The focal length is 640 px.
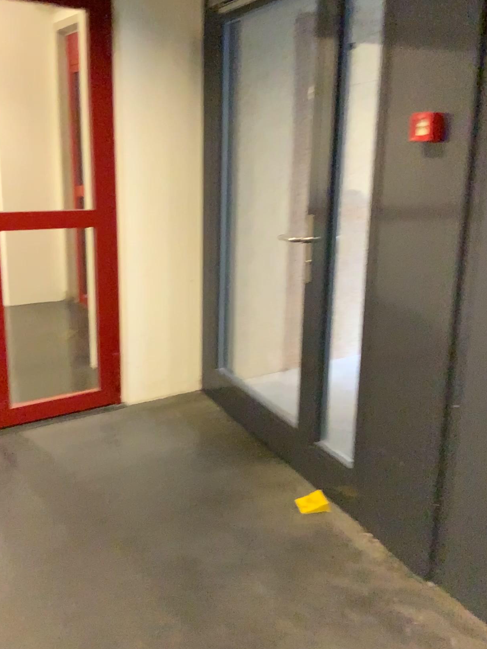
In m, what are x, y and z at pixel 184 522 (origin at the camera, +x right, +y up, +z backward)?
(-0.23, -0.76, -2.48)

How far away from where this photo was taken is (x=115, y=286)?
3.44m

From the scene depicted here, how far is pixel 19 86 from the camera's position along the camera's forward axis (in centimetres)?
300

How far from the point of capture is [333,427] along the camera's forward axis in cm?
270

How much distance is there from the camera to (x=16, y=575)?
2.14 meters

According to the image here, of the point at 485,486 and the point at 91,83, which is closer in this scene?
the point at 485,486

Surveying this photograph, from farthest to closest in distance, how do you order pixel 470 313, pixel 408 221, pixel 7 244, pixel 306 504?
pixel 7 244 → pixel 306 504 → pixel 408 221 → pixel 470 313

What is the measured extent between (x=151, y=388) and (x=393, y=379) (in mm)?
1707

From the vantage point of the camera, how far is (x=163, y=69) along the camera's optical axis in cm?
320

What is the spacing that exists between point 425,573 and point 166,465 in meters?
1.23

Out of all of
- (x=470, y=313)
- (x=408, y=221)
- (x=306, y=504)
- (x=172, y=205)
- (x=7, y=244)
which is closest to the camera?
(x=470, y=313)

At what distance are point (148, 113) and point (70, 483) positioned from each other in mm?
1836

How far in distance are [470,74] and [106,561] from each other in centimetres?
196

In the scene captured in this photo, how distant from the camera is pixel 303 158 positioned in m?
3.67

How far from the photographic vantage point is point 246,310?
12.5 feet

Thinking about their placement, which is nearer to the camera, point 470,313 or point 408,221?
point 470,313

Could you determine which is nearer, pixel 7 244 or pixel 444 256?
pixel 444 256

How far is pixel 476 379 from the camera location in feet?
6.44

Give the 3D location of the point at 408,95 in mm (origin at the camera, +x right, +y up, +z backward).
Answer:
(532, 739, -2032)

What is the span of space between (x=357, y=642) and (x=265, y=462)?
1.14 metres

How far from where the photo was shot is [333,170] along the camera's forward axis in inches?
99.8

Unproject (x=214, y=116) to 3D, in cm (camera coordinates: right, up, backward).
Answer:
(-16, 113, -342)

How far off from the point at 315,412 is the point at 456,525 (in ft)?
2.79
